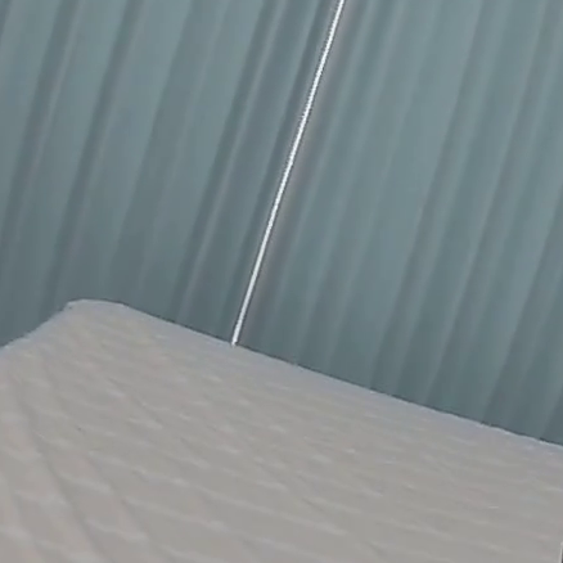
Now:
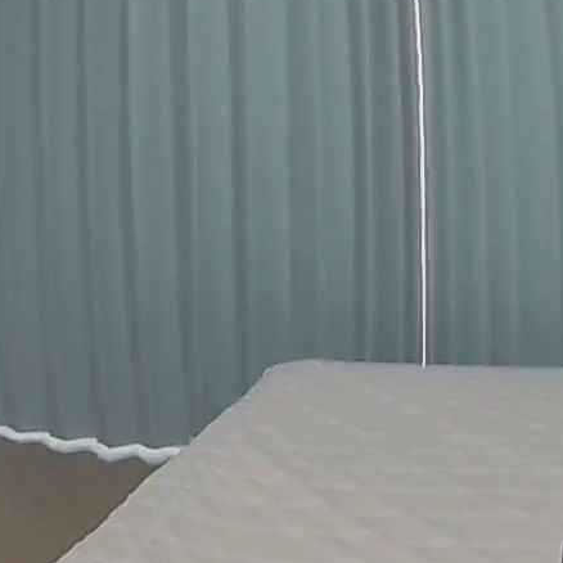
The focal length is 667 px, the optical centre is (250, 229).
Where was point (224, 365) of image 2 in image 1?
[35, 275]
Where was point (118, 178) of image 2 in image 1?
out of view
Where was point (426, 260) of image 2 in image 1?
[270, 233]
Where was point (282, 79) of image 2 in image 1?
[186, 0]
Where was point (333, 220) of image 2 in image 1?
[190, 163]
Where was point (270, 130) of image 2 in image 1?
[156, 49]
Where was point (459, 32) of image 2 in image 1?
[383, 17]
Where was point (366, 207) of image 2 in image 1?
[228, 161]
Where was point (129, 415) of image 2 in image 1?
out of view
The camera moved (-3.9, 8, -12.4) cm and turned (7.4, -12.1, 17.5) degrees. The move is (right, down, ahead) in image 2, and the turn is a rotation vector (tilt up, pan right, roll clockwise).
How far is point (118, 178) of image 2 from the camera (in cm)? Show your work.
In image 1: out of view, so can't triangulate
Estimated depth ≈ 218.4 cm
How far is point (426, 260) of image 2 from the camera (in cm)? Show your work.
In image 1: (270, 233)
Lens distortion: small
With the camera's turn undone = (270, 233) rotated by (-7.4, 12.1, -17.5) degrees = (427, 292)
Disparity in y = 292 − 260 = 32 px
Pixels from centre = 292 − 229 = 63 px
Depth = (focal length × move down − pixels from centre × move ahead) / disparity = (667 × 8 − 63 × (-12.4)) / 32 = (5336 − (-781.2)) / 32 = 6117.2 / 32 = 191.2 cm
